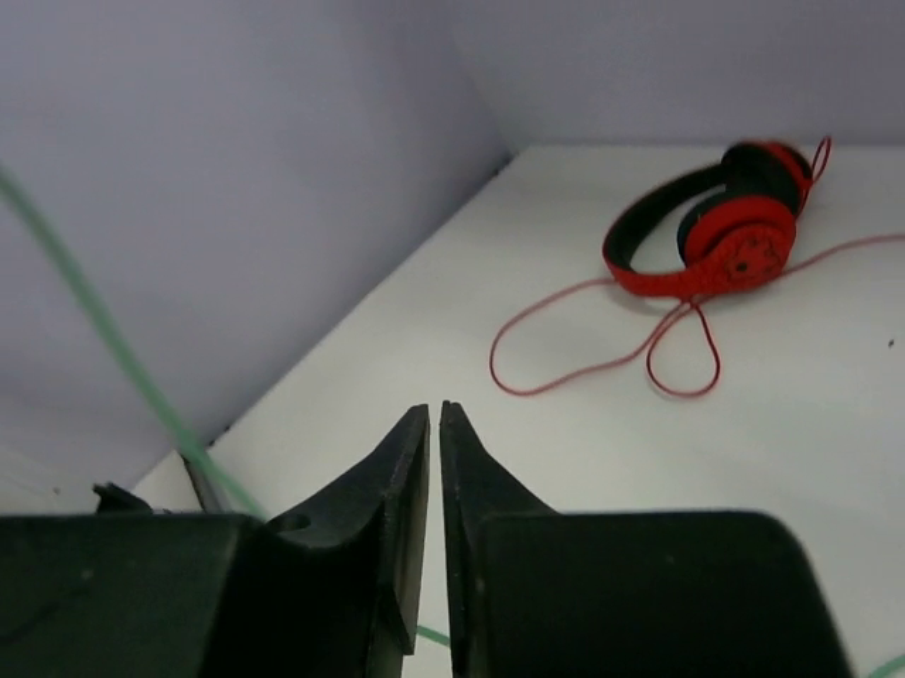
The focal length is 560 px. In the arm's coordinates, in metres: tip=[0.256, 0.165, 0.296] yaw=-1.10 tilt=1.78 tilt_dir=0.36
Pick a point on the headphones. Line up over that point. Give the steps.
Headphones: pixel (737, 236)
Where the gripper would land: below the image
Error right in the image ≈ 0.160 m
Error up in the image ≈ 0.294 m
Image right, in the arm's axes = (cos(yaw), sin(yaw)) = (cos(-1.10), sin(-1.10)) = (0.454, -0.891)
Image up, in the arm's axes = (-sin(yaw), cos(yaw)) = (0.891, 0.454)
Move = error right · image right + error up · image up = 0.160 · (0.454, -0.891) + 0.294 · (0.891, 0.454) = (0.335, -0.009) m
Goal = tip + move = (0.256, 0.165) + (0.335, -0.009) = (0.591, 0.156) m
Distance to move = √(0.335² + (-0.009)²) = 0.335 m
Lined up to begin with (within 0.02 m)? 0.335 ≥ 0.02, so no
